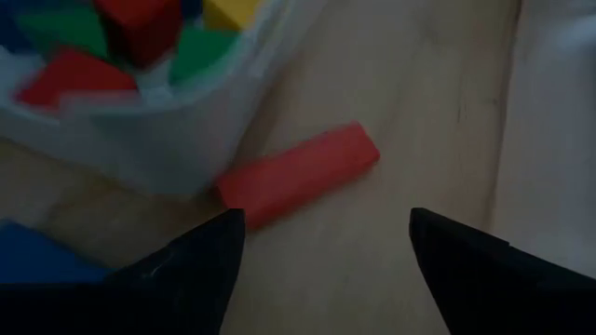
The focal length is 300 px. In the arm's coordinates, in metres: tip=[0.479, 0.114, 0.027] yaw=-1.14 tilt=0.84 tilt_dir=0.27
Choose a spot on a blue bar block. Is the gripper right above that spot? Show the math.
Blue bar block: pixel (38, 261)
Going straight down, the gripper lands at: (309, 243)
Gap right in the image ~ -0.097 m
Gap up in the image ~ -0.016 m
Image right, in the arm's axes = (cos(yaw), sin(yaw)) = (cos(-1.14), sin(-1.14)) = (0.418, -0.909)
Image up, in the arm's axes = (-sin(yaw), cos(yaw)) = (0.909, 0.418)
Move = gap right * image right + gap up * image up = -0.097 * (0.418, -0.909) + (-0.016) * (0.909, 0.418) = (-0.055, 0.081) m
New position = tip + move = (0.479, 0.114) + (-0.055, 0.081) = (0.424, 0.195) m
Distance to move = sqrt((-0.055)**2 + 0.081**2) = 0.098 m
Lined up (within 0.02 m)? 0.098 >= 0.02, so no
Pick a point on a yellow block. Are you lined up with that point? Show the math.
Yellow block: pixel (228, 14)
Going straight down, the gripper lands at: (309, 243)
Gap right in the image ~ -0.046 m
Gap up in the image ~ 0.094 m
Image right, in the arm's axes = (cos(yaw), sin(yaw)) = (cos(-1.14), sin(-1.14)) = (0.418, -0.909)
Image up, in the arm's axes = (-sin(yaw), cos(yaw)) = (0.909, 0.418)
Move = gap right * image right + gap up * image up = -0.046 * (0.418, -0.909) + 0.094 * (0.909, 0.418) = (0.066, 0.081) m
New position = tip + move = (0.479, 0.114) + (0.066, 0.081) = (0.545, 0.195) m
Distance to move = sqrt(0.066**2 + 0.081**2) = 0.104 m
Lined up (within 0.02 m)? 0.104 >= 0.02, so no
